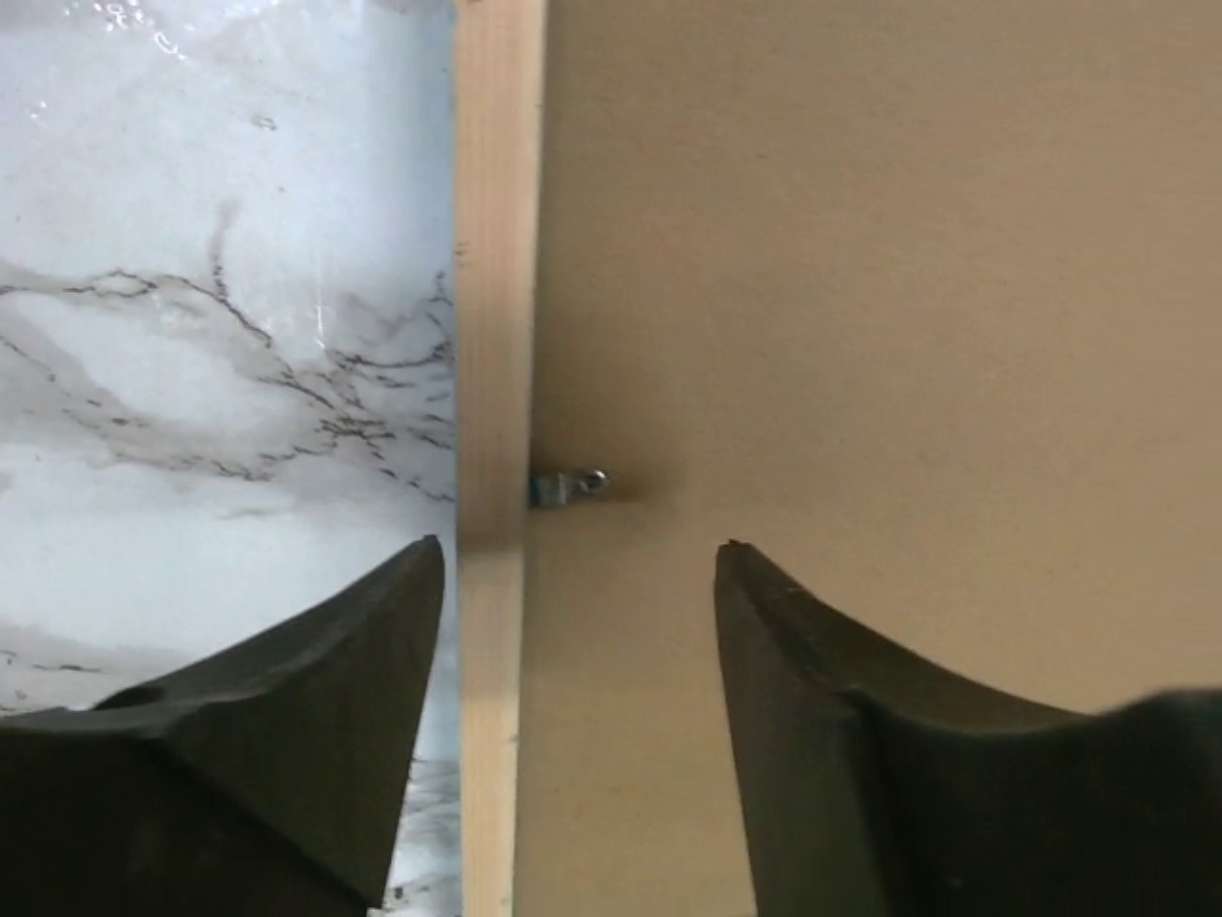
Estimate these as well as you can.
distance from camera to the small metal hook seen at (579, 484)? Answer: 6.6 inches
